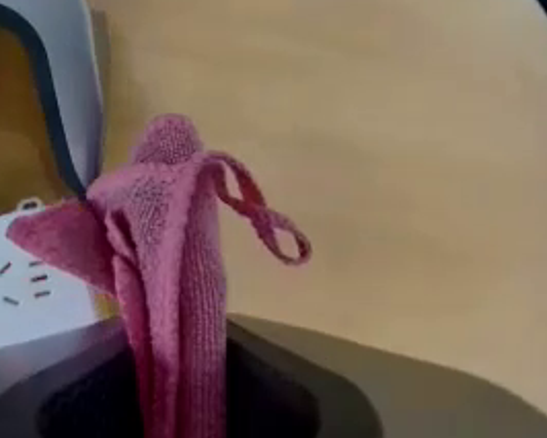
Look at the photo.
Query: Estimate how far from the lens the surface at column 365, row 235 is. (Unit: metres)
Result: roughly 0.213 metres
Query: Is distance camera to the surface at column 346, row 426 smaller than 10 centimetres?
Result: yes
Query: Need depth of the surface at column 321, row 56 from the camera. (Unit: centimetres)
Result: roughly 21.3 centimetres
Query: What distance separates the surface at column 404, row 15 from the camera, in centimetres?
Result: roughly 25.6 centimetres
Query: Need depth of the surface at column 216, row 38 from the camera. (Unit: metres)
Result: roughly 0.183 metres
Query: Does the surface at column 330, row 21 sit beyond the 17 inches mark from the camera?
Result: no
